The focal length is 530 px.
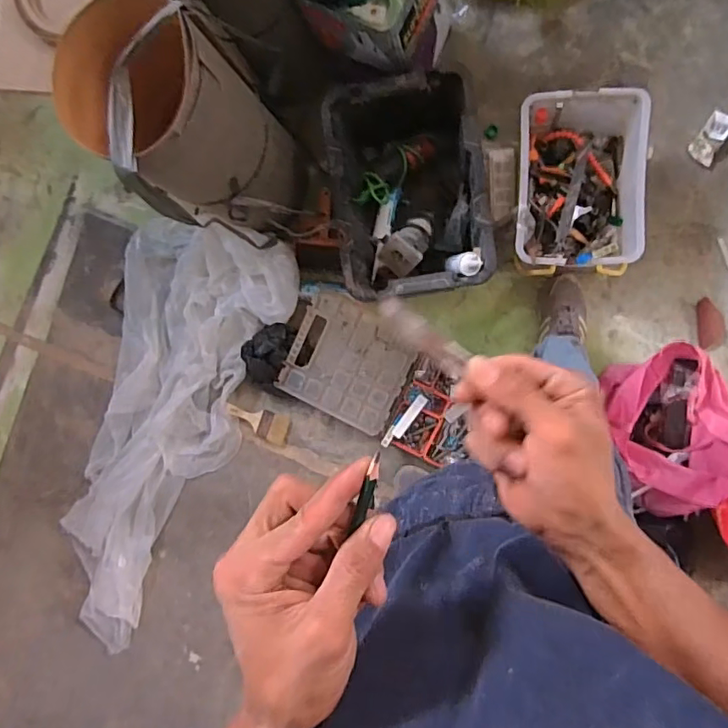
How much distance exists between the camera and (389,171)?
4.008ft

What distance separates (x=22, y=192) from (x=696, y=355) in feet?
5.70

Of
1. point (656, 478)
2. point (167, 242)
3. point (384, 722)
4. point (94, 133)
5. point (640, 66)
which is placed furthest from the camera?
point (167, 242)

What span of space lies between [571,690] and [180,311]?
1.33 meters

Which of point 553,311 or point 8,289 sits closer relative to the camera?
point 553,311

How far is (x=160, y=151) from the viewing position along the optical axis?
2.816 ft

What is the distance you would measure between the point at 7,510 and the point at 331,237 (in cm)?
122.8

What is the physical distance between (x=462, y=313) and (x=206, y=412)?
0.72m

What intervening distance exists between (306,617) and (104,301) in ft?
4.71

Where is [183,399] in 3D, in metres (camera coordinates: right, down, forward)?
(-0.470, 0.095, 1.414)

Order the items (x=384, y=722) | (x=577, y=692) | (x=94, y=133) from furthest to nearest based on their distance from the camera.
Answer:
(x=94, y=133), (x=384, y=722), (x=577, y=692)

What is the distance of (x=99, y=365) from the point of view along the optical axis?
150.4cm

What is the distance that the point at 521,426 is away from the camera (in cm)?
30.2

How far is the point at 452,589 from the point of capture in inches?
14.63

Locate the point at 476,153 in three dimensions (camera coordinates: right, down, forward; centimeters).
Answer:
(23.0, -42.6, 107.0)

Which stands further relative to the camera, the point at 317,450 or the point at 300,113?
the point at 317,450

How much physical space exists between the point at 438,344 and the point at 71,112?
90.7cm

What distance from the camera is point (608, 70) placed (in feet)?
3.91

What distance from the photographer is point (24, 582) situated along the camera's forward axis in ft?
5.19

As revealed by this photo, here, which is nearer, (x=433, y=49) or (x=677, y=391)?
(x=677, y=391)

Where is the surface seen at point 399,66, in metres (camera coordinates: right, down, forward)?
(0.076, -0.602, 1.078)

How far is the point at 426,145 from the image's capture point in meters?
1.18

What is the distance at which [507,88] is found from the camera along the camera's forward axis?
1.26 m
